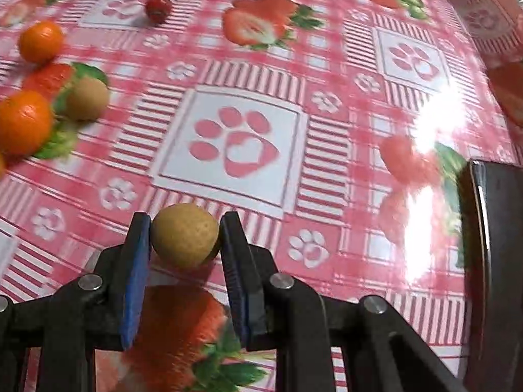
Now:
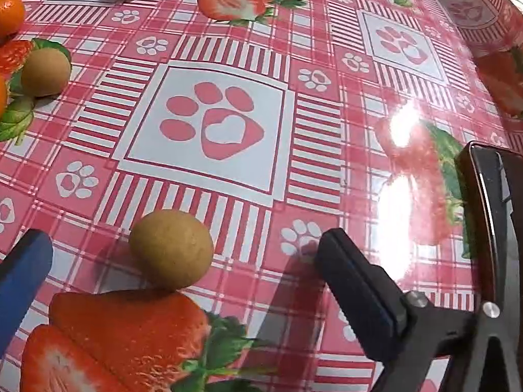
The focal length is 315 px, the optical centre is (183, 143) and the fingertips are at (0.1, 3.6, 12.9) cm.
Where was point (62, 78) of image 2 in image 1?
[102, 104]
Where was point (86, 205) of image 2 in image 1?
[126, 216]
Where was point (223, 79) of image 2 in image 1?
[244, 103]
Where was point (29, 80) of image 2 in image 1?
[74, 106]
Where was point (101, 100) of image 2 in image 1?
[136, 123]
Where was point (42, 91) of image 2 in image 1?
[85, 116]
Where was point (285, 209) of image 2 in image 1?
[293, 220]
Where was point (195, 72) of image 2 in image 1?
[220, 97]
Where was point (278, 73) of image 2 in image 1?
[294, 97]
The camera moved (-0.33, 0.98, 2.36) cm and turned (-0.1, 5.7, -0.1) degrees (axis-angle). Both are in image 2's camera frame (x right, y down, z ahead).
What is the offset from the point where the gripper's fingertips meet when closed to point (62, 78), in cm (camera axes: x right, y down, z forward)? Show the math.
Same point in image 1: (102, 104)
Lens distortion: too large to triangulate
Depth ≈ 15.0 cm
Right of the camera ≈ -6.2 cm
Down from the camera ≈ -3.3 cm
Offset = (right, down, depth) − fingertips = (-6.2, -3.3, 15.0) − (0.1, 3.6, 12.9) = (-6.3, -6.9, 2.1) cm
Between the fingers? no
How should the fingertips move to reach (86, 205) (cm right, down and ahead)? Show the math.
Same point in image 1: (126, 216)
Lens distortion: too large to triangulate
Depth ≈ 12.3 cm
Right of the camera ≈ -4.0 cm
Down from the camera ≈ 2.5 cm
Offset = (right, down, depth) − fingertips = (-4.0, 2.5, 12.3) − (0.1, 3.6, 12.9) = (-4.1, -1.1, -0.6) cm
Between the fingers? maybe
